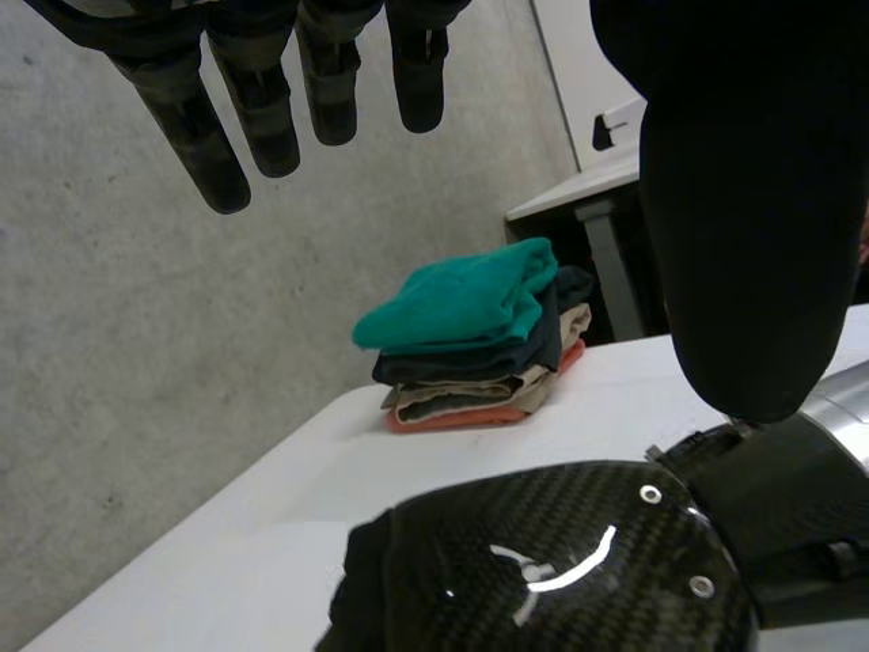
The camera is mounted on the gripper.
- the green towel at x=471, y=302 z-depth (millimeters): 570
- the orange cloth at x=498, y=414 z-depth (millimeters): 610
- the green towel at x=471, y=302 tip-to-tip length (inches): 9
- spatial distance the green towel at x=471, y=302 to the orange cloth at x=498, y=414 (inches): 5
